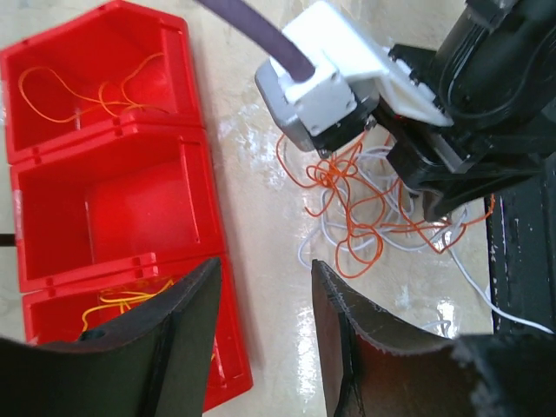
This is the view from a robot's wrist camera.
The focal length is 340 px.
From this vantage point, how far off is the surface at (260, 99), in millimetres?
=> Estimated at 344 mm.
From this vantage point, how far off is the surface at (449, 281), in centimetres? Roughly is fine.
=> It's about 29 cm away.
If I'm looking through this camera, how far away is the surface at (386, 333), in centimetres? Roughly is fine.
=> It's 7 cm away.
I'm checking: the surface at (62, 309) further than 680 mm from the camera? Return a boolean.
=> false
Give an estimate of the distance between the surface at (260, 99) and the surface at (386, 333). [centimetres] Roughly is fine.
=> ~31 cm
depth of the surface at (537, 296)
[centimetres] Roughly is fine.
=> Roughly 27 cm.
